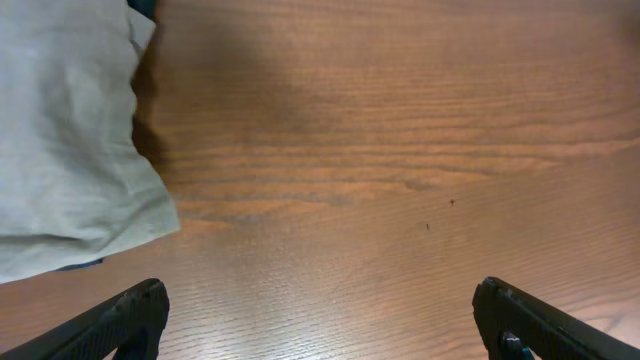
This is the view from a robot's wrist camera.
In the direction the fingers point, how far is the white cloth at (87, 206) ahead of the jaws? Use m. 0.085 meters
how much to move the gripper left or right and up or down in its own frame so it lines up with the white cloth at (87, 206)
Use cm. left 13.2 centimeters, then down 2.1 centimeters
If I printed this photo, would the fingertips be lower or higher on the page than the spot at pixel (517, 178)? lower
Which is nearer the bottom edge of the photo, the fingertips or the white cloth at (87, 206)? the fingertips
